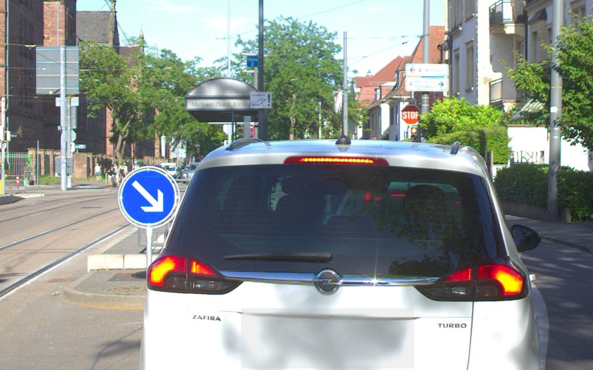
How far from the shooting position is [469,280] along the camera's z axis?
5735mm

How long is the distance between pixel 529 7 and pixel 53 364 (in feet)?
188

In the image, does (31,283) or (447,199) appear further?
(31,283)

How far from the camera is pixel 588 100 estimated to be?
34.6 meters

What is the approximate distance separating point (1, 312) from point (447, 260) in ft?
30.2

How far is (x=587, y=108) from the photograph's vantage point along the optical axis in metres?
34.7

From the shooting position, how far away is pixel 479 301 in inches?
227

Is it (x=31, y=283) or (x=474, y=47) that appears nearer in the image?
(x=31, y=283)

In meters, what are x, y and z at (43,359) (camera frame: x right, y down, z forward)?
(-1.95, 1.34, 10.86)

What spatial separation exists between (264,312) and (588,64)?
29.8 meters

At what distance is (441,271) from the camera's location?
228 inches

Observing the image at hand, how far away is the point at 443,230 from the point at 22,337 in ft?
23.3

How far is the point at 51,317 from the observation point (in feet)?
44.7

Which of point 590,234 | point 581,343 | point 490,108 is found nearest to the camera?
point 581,343

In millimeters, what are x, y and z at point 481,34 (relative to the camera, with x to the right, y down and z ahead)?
(9158, -7410, 69353)

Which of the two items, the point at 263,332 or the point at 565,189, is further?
the point at 565,189

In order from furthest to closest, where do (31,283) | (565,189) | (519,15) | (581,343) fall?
(519,15) → (565,189) → (31,283) → (581,343)

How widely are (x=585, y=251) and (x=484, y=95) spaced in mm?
44066

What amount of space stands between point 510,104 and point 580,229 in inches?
1373

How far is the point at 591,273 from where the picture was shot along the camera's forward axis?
66.0 ft

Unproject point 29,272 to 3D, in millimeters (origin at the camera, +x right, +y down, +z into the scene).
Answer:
(-3668, 1199, 19376)

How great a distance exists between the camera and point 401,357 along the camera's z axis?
6037 millimetres

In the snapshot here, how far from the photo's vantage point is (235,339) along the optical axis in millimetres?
5881
